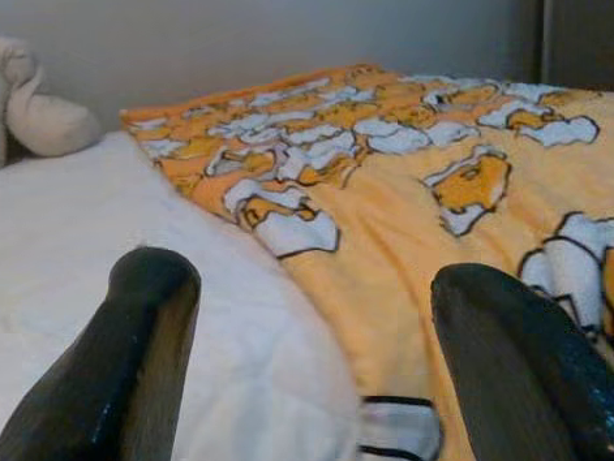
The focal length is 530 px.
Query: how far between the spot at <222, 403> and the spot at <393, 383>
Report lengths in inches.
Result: Estimated: 5.5in.
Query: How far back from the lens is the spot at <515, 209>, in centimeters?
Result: Roughly 60.6cm from the viewpoint.
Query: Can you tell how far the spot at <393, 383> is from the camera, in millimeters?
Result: Roughly 421mm.
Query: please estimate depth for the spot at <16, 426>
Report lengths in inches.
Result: Roughly 2.4in from the viewpoint.
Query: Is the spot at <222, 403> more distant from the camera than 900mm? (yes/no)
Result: No.
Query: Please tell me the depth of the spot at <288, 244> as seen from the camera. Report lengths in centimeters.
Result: It's about 58.0cm away.
